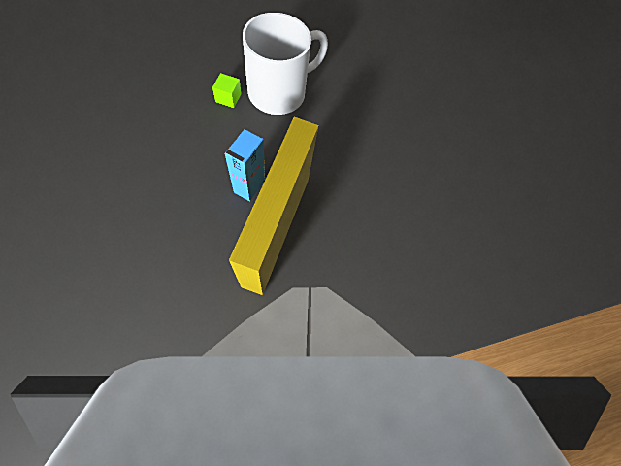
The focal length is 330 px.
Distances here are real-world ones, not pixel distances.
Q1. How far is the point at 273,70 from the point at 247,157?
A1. 132 millimeters

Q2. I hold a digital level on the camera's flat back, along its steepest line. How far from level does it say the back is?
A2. 22°

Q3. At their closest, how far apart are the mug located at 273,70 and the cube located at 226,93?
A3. 10 millimeters

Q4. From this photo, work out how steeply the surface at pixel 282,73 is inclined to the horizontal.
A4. 90°

